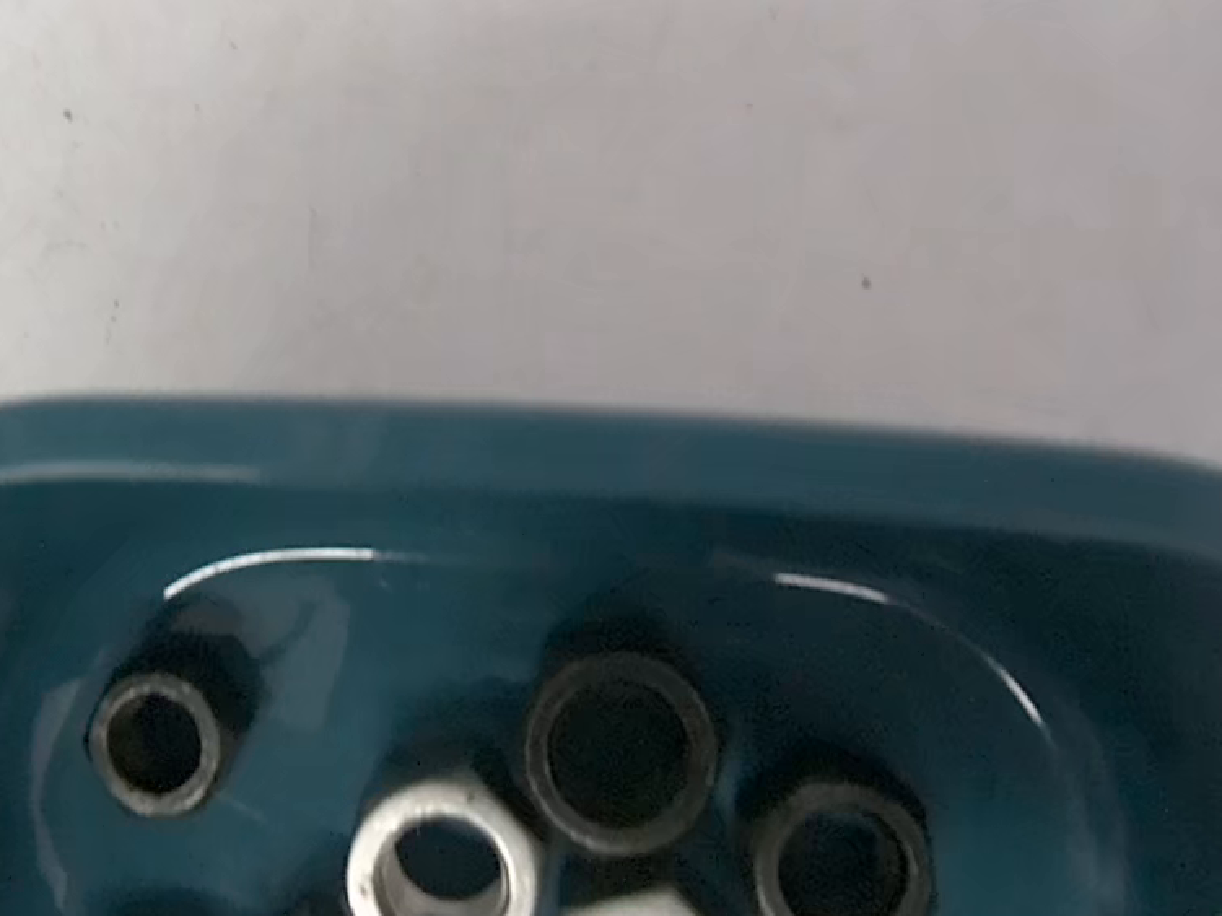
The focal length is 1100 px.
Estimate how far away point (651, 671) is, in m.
0.12
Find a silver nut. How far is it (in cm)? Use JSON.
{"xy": [445, 811], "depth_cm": 12.8}
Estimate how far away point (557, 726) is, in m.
0.13
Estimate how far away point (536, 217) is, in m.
0.14
